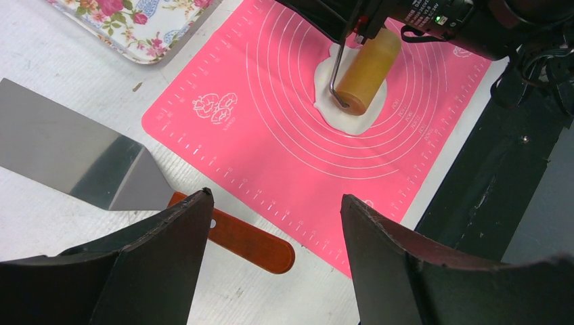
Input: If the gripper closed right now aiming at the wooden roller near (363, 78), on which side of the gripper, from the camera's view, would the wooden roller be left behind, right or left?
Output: Right
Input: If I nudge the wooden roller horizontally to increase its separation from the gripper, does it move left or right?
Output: Right
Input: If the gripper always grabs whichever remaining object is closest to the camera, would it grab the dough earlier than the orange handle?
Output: No
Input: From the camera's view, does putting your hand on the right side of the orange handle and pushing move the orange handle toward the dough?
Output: No
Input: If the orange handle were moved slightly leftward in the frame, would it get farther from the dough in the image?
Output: Yes
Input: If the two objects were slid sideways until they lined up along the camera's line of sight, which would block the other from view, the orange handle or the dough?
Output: The orange handle
